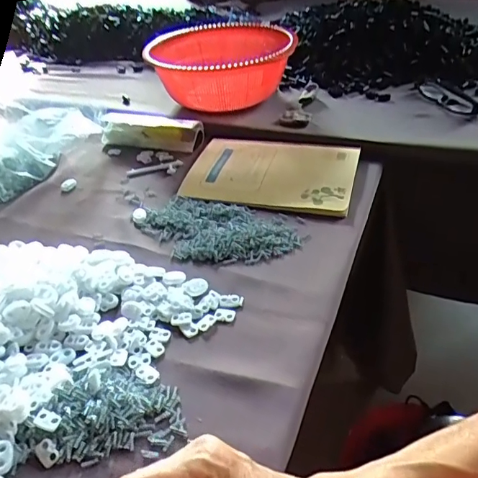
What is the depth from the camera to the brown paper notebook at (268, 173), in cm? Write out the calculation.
Opposite edges: (192, 165), (353, 183)
Real size across the view: about 20.3 cm
Size in pixels = sqrt((353 - 192)^2 + (183 - 165)^2) = 162 px
Focal length: about 470 px
Depth = focal length * real size / size in pixels = 470 * 20.3 / 162 = 58.9 cm
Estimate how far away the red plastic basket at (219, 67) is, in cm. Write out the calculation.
Opposite edges: (141, 54), (296, 47)
Real size across the view: about 24.7 cm
Size in pixels = sqrt((296 - 141)^2 + (54 - 47)^2) = 155 px
Depth = focal length * real size / size in pixels = 470 * 24.7 / 155 = 74.9 cm
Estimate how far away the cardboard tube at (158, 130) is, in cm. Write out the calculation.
Opposite edges: (103, 127), (203, 137)
Real size across the view: about 14.8 cm
Size in pixels = sqrt((203 - 103)^2 + (137 - 127)^2) = 100 px
Depth = focal length * real size / size in pixels = 470 * 14.8 / 100 = 69.6 cm
